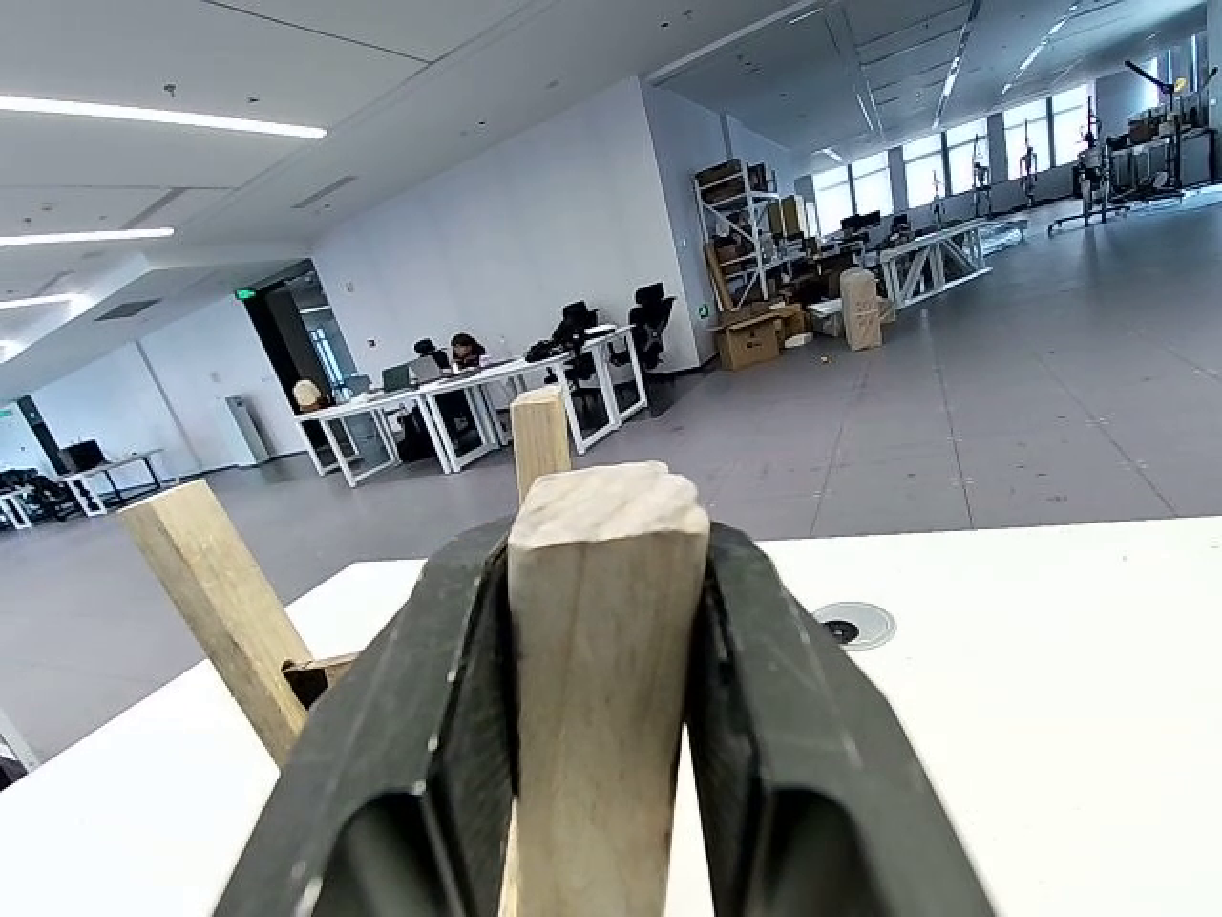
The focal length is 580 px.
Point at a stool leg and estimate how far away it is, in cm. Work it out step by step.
Location: (594, 629)
Endpoints: (516, 689), (684, 689)
Size in pixels = 684 - 516 = 168 px
True size ≈ 2.2 cm
Depth = focal length × true size / size in pixels = 580 × 2.2 / 168 = 7.6 cm
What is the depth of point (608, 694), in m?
0.074
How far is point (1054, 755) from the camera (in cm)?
27.8
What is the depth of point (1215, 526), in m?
0.388
